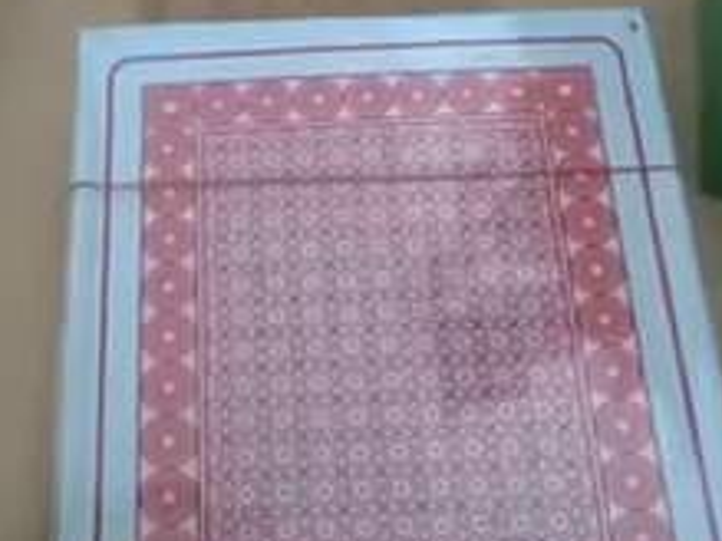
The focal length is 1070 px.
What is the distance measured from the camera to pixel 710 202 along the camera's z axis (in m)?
0.14

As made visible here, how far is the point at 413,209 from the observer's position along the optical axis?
0.12 metres

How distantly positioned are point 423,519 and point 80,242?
0.162 ft

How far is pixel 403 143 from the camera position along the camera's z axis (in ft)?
0.42

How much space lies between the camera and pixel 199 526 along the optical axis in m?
0.11

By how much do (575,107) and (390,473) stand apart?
0.05 m

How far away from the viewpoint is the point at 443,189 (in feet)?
0.41

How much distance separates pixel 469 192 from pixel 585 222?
1.3cm

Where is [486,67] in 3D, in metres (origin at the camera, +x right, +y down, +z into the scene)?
(0.015, -0.024, 0.133)

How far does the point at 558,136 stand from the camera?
5.05 inches

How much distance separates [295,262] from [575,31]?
46mm

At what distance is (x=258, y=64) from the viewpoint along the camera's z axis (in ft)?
0.44

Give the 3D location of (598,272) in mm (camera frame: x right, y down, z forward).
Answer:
(25, 0, 120)

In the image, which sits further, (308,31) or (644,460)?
(308,31)

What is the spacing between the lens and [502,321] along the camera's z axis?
0.12 m

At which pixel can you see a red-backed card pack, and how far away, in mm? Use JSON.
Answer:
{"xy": [393, 440], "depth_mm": 110}

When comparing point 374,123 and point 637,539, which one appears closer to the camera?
point 637,539
